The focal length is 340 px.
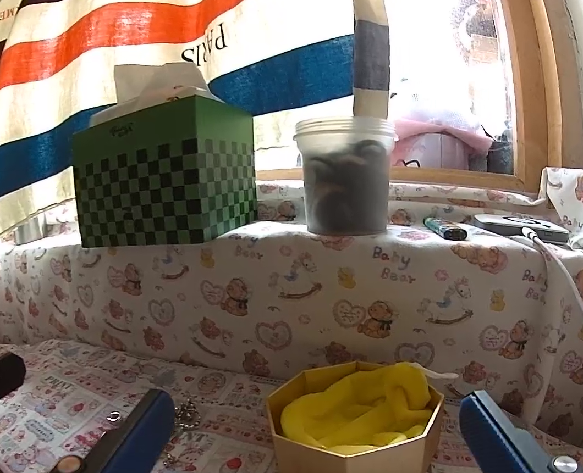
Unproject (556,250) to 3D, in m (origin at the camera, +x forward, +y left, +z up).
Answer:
(0.224, -0.226, -0.002)

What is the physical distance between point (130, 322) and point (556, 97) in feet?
1.936

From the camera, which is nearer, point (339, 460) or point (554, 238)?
point (339, 460)

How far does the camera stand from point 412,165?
443 millimetres

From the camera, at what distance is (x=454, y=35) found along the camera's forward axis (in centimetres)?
40.9

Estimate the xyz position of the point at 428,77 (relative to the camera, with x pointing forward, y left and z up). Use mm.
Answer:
(431, -193, 245)

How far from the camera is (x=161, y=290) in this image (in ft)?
1.117

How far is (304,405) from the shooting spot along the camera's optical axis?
0.230 meters

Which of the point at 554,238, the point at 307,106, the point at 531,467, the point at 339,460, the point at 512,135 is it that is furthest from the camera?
the point at 512,135

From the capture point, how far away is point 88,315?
382 mm

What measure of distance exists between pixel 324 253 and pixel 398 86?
0.318m

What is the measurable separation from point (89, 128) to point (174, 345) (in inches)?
10.24

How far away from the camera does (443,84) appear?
425mm

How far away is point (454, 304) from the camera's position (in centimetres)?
24.9

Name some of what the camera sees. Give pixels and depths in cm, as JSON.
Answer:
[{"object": "box", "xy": [357, 466], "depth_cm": 14.9}]

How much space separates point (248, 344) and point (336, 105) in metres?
0.255

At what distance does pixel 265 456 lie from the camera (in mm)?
206

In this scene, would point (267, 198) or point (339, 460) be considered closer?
point (339, 460)
